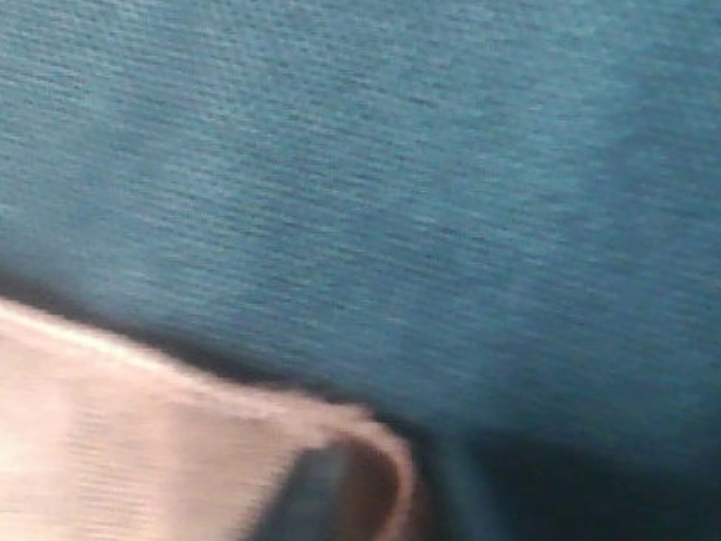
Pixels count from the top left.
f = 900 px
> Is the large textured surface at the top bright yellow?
No, the large textured surface at the top is blue.
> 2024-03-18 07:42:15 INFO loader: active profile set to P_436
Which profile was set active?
The active profile was set to P_436.
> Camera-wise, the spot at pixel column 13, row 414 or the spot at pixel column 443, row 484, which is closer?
the spot at pixel column 443, row 484
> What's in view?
A blue textured surface, a pale fabric-like piece with a pinkish edge that curls at one corner, and some dark shadowed areas.
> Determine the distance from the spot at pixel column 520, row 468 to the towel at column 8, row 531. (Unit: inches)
3.1 inches
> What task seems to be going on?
It may be handling or folding cloth, but the view is too close and blurry to be sure.
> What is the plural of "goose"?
Geese
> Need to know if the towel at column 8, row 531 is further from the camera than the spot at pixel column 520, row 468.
yes
